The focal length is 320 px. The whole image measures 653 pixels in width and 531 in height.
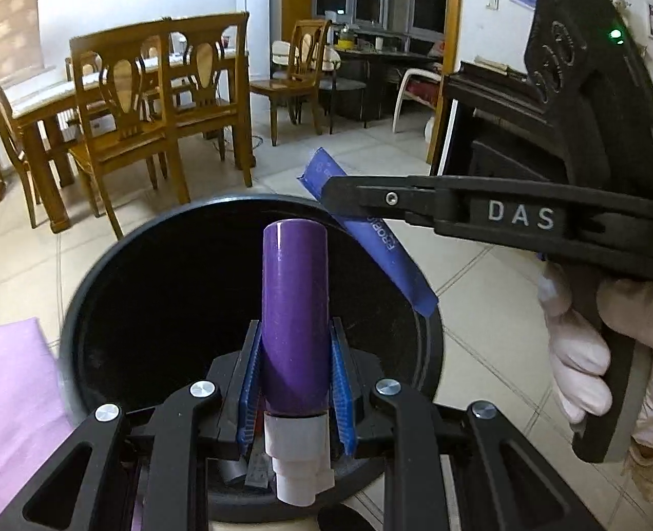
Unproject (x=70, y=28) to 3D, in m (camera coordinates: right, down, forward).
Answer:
(-2.375, -2.269, 1.595)

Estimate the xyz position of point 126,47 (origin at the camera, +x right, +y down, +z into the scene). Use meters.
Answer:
(-0.768, -0.859, 0.840)

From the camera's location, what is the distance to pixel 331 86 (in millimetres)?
2482

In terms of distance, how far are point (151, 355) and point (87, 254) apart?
4.935ft

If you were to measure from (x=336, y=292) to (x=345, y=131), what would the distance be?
2.760 m

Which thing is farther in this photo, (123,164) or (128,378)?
(123,164)

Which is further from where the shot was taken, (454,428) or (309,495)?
(309,495)

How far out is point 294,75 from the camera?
8.304 ft

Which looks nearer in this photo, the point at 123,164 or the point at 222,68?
the point at 123,164

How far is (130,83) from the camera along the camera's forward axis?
97.7cm

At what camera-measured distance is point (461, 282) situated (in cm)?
136.8

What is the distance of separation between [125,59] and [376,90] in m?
2.622

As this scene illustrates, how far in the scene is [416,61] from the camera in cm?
329.6

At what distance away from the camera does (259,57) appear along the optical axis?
287.2 cm

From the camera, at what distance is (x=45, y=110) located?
979mm

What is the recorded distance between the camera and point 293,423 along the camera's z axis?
0.094 m

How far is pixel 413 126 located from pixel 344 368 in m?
3.513

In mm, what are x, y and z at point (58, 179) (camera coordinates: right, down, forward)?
(-2141, -683, 1805)

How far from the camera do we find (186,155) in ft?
7.144

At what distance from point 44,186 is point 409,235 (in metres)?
2.054

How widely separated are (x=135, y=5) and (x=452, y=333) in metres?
3.762

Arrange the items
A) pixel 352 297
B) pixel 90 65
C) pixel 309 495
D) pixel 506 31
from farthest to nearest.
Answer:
pixel 90 65 > pixel 506 31 > pixel 352 297 > pixel 309 495

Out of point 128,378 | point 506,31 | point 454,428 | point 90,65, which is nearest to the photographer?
point 454,428
